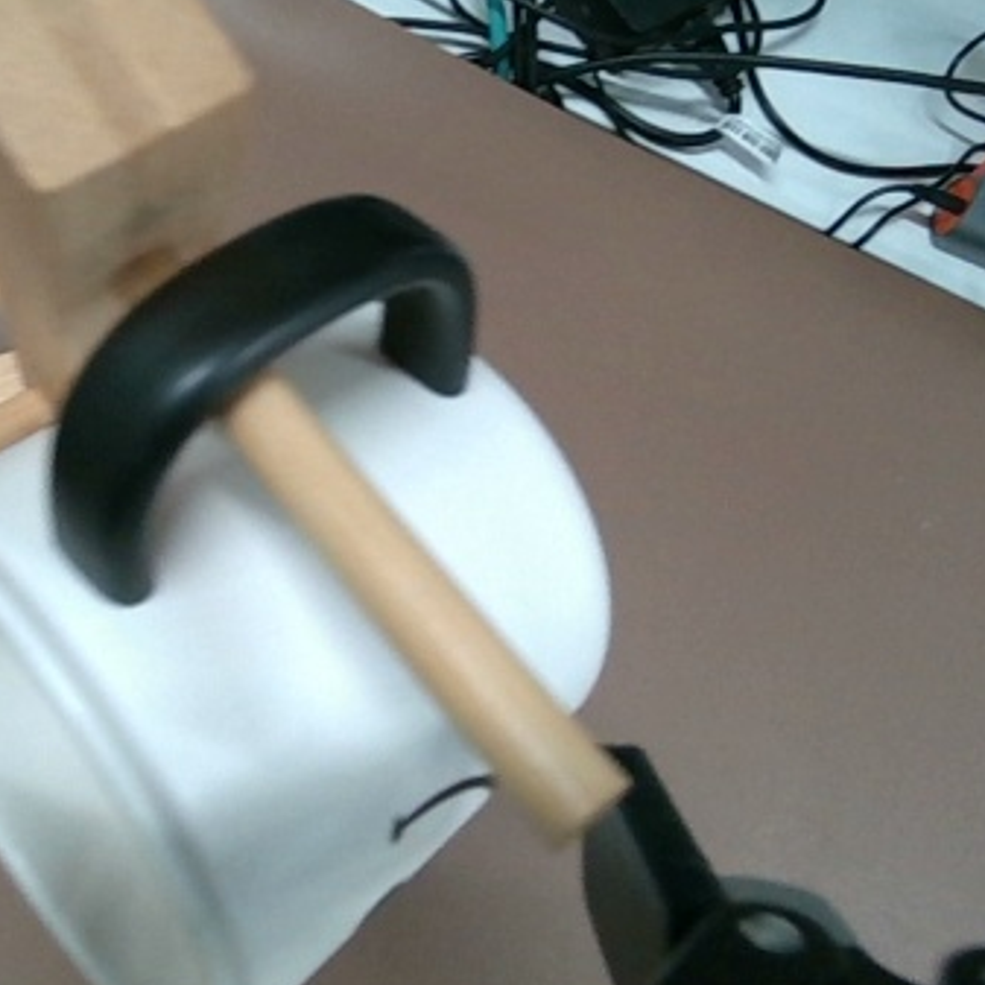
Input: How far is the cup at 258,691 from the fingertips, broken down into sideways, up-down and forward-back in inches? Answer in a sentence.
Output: The fingertips need to go 0 inches to the right, 1 inch up and 1 inch back.
